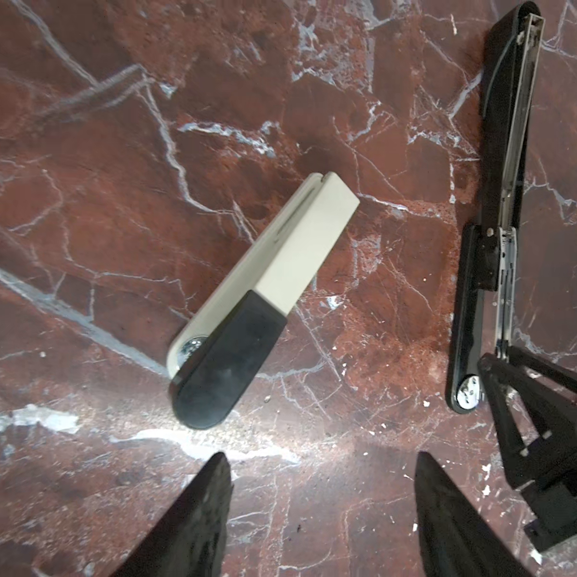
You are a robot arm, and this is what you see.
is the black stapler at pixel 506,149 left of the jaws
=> nope
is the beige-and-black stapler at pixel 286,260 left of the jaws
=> yep
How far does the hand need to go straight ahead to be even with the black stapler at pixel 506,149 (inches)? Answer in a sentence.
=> To be level with the black stapler at pixel 506,149, the gripper must still advance 7.3 inches.
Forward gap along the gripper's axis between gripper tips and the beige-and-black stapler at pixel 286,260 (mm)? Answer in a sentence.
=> The along-axis distance from the fingertips to the beige-and-black stapler at pixel 286,260 works out to 95 millimetres.
